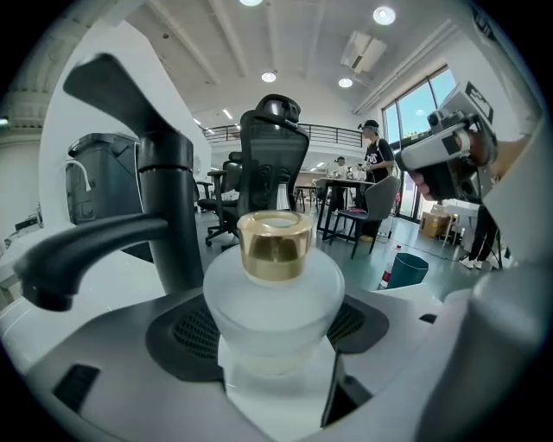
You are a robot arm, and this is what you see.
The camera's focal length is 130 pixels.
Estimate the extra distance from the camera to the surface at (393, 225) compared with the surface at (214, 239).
Something like 0.87 meters.
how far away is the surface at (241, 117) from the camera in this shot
Approximately 0.51 meters.
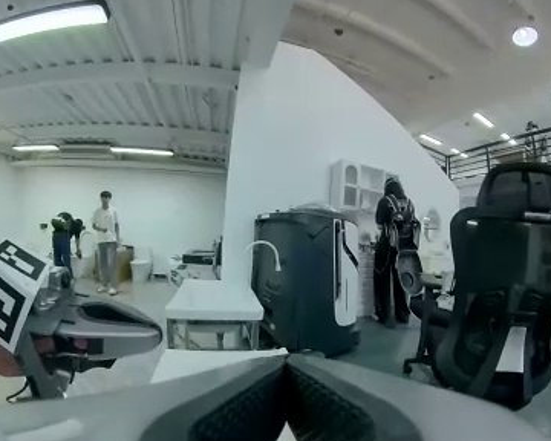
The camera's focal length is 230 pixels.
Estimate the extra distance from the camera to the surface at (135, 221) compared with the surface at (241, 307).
Something like 3.49 meters.
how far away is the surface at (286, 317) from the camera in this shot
Approximately 1.37 meters.
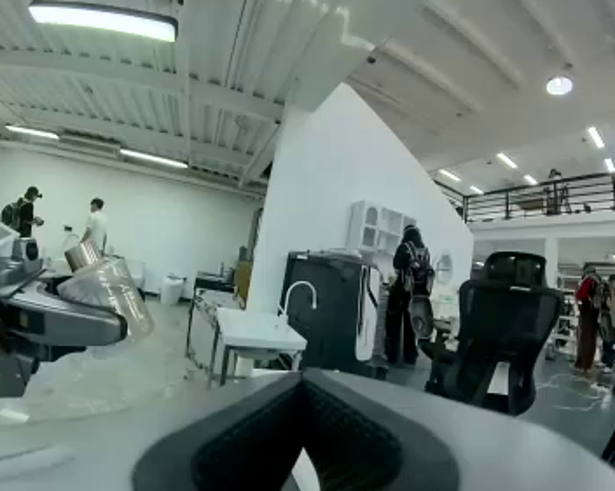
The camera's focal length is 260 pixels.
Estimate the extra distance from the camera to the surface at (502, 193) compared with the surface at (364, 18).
Something like 4.55 meters.
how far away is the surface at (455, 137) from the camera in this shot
Approximately 6.82 meters.
